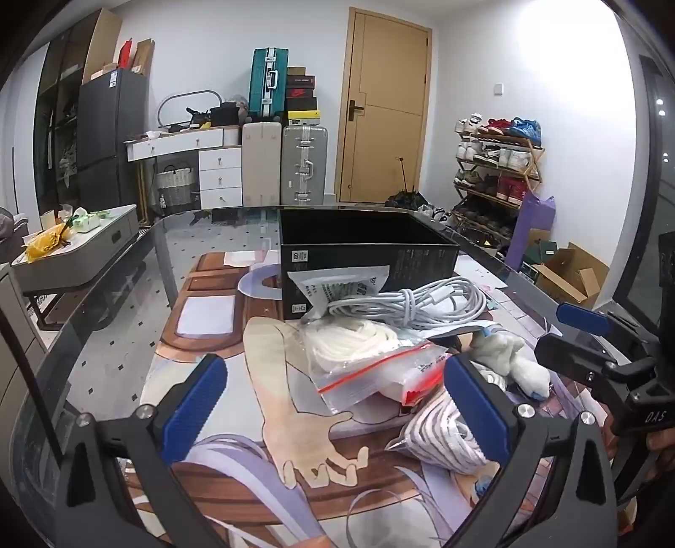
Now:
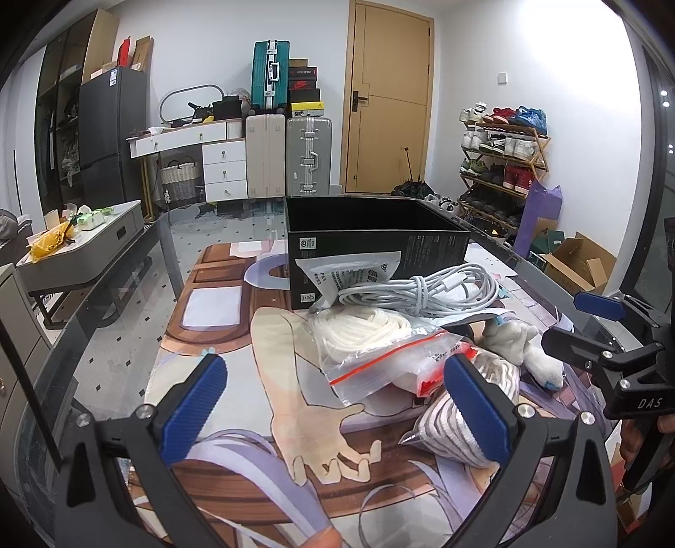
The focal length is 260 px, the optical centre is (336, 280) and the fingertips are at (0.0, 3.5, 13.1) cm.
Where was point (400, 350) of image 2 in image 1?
[387, 361]
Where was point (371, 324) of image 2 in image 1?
[360, 335]
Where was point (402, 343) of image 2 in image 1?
[389, 354]
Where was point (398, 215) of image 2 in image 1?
[389, 228]
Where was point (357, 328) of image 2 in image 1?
[346, 339]
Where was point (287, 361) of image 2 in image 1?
[279, 370]
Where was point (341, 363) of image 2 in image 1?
[330, 373]
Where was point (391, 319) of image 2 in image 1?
[379, 331]
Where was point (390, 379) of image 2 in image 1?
[377, 388]
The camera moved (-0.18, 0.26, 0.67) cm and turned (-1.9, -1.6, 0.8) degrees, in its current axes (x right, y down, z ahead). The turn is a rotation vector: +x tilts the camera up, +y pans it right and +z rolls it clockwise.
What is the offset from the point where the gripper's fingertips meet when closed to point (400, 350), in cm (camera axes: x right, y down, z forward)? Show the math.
In image 1: (387, 361)
Lens distortion: small
Without the rotation = (387, 361) rotated by (1.9, 1.6, -0.8) degrees = (395, 351)
Shift in x = 395 - 400 = -5 px, too small to triangulate
Estimated depth ~ 13.1 cm
Right of the camera ~ 3.4 cm
Down from the camera ~ 3.7 cm
Offset = (right, down, depth) - fingertips = (3.4, 3.7, 13.1) - (0.0, 3.5, 13.1) = (3.4, 0.2, 0.0) cm
If I closed now, would that point be between the fingertips? maybe
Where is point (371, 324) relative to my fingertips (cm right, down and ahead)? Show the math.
In image 1: (360, 335)
Lens distortion: small
Without the rotation = (360, 335) rotated by (1.9, 1.6, -0.8) degrees = (368, 326)
Shift in x = 368 - 371 = -3 px, too small to triangulate
Estimated depth ~ 15.6 cm
Right of the camera = (x - centre x) * depth / focal length = (371 - 336) * 15.6 / 260 = 2.1 cm
Down from the camera = (y - centre y) * depth / focal length = (324 - 280) * 15.6 / 260 = 2.6 cm
Offset = (right, down, depth) - fingertips = (2.1, 2.6, 15.6) - (0.0, 3.5, 13.1) = (2.1, -0.9, 2.5) cm
If I closed now, would that point be between the fingertips? no
